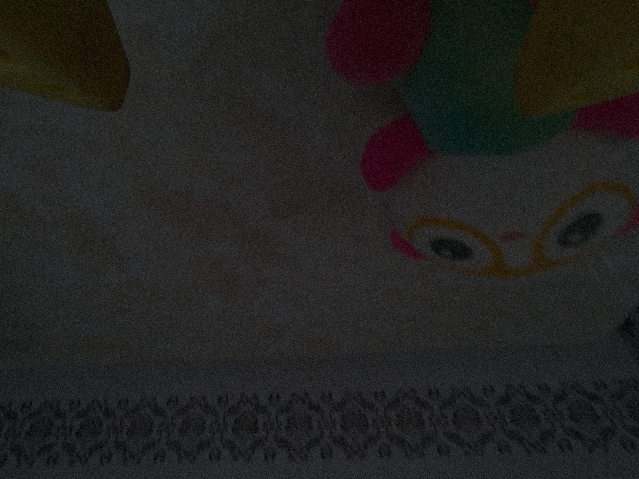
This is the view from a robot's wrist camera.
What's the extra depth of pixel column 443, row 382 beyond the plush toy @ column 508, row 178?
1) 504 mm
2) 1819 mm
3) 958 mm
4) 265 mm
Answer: 4
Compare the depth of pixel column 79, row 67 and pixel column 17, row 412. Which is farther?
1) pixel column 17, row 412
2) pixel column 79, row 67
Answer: 1
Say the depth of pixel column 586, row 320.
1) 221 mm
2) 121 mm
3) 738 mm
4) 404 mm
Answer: 4
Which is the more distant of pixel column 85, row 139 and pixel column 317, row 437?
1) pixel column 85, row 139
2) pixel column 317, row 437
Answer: 2
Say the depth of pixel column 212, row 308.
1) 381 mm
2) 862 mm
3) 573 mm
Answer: 1
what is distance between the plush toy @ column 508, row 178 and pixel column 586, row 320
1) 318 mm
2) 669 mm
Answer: 1
